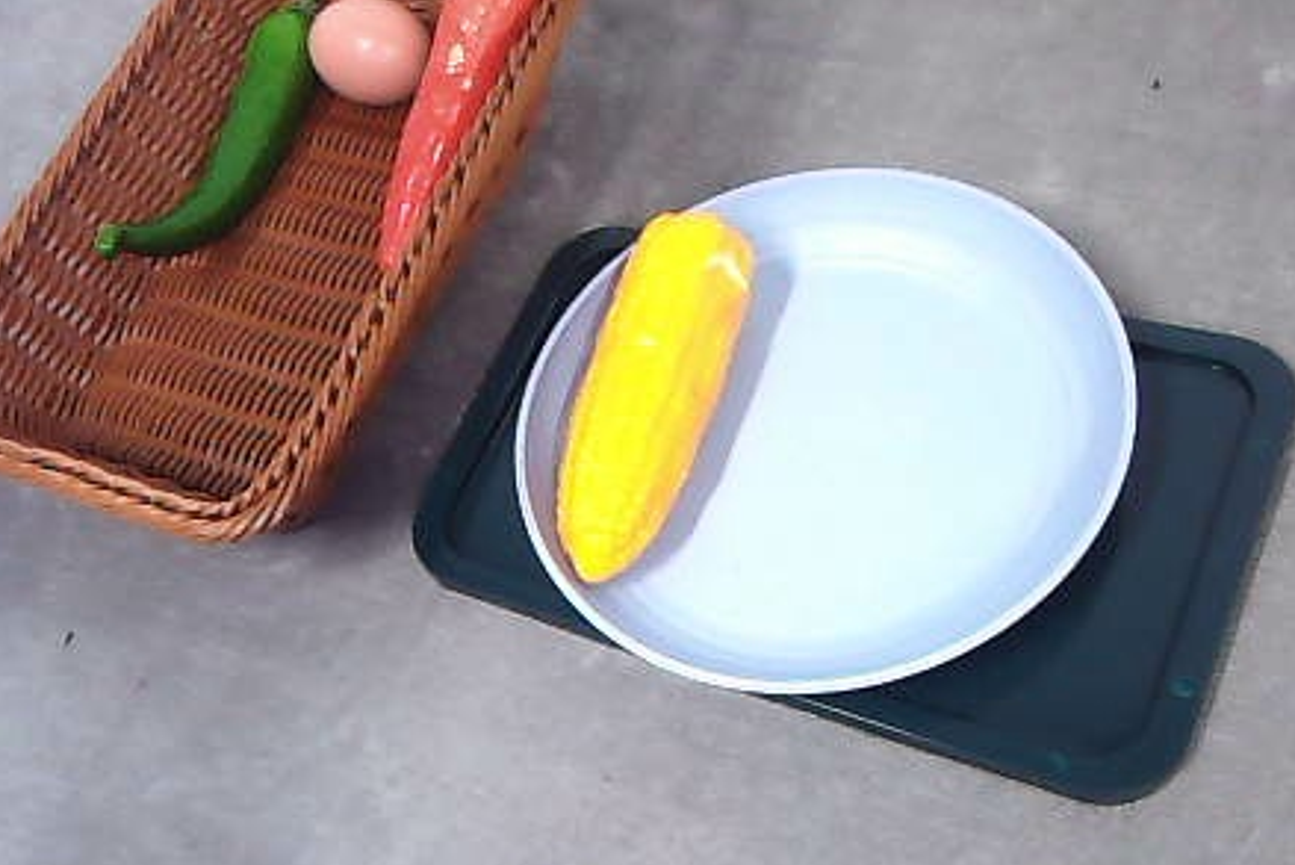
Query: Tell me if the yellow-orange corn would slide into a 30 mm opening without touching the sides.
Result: no
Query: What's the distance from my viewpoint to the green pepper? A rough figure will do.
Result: roughly 561 mm
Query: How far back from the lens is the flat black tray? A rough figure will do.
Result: roughly 388 mm
